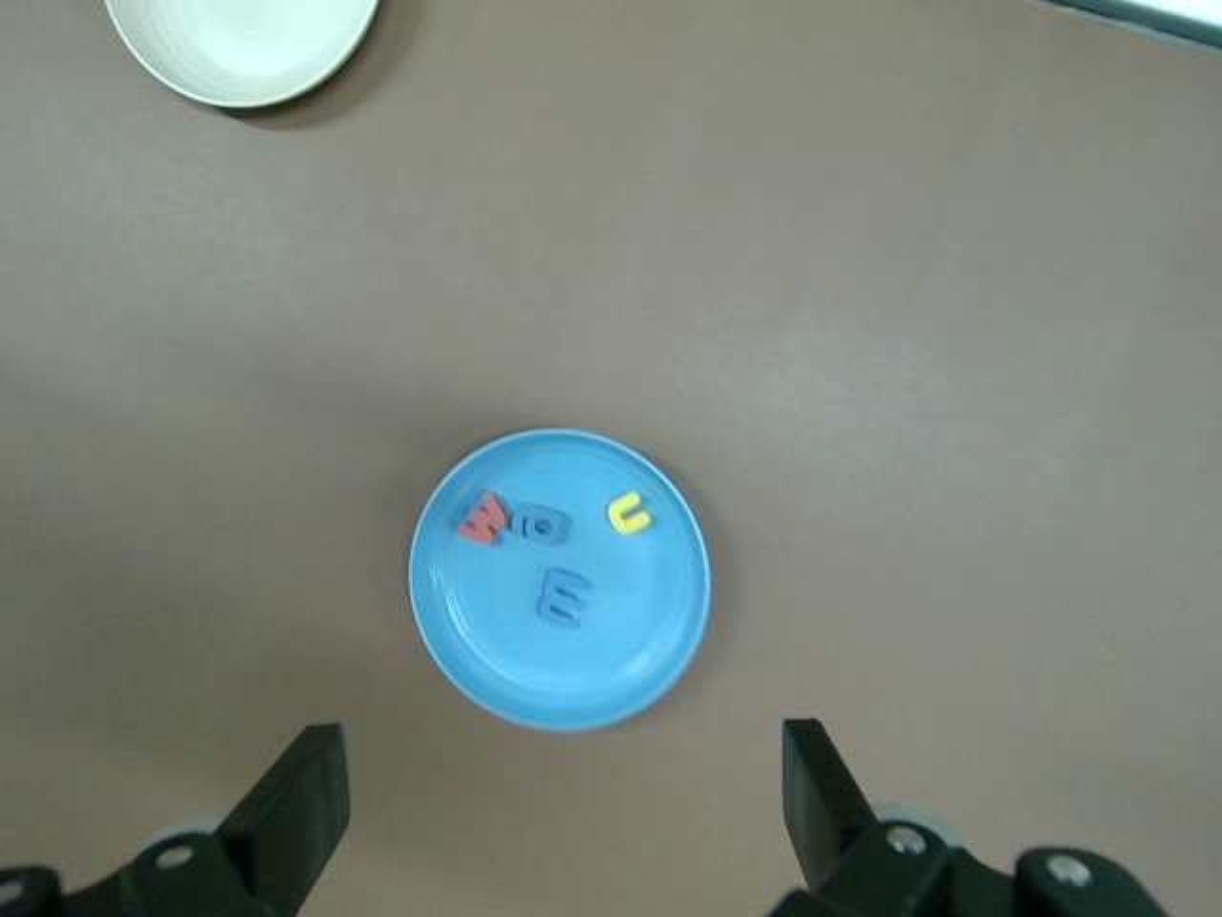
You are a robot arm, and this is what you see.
Operator: How far back from the lens is the blue plate near (562, 583) in millimeters? Reply in plain English.
Robot: In camera coordinates, the blue plate near (562, 583) has a depth of 495 millimetres.
Operator: Ignore everything else; how wide is the blue plate near (562, 583) in millimeters? Reply in plain English.
Robot: The estimated width of the blue plate near (562, 583) is 197 millimetres.
Operator: What's the distance from my viewpoint to the cream-white plate near (226, 52) in millimeters? Reply in plain English.
Robot: The distance from the camera to the cream-white plate near (226, 52) comes out to 500 millimetres.
